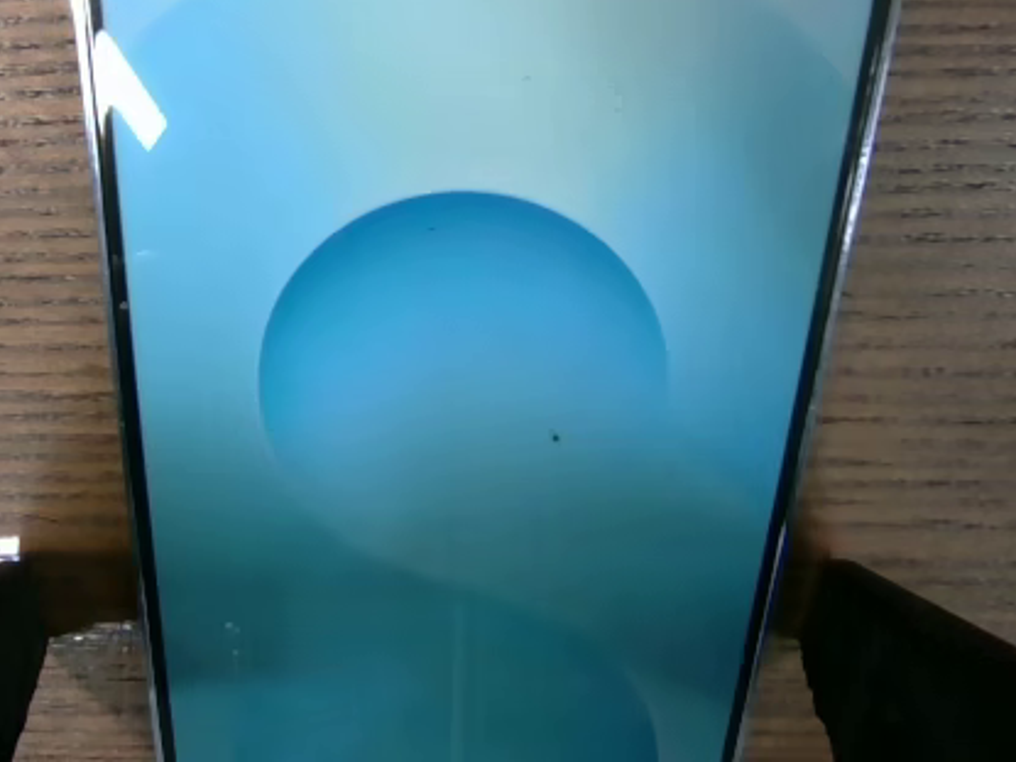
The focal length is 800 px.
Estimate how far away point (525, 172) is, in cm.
7.4
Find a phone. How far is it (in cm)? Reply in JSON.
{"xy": [483, 104], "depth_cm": 7.2}
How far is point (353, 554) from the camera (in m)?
0.088
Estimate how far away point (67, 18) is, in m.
0.078
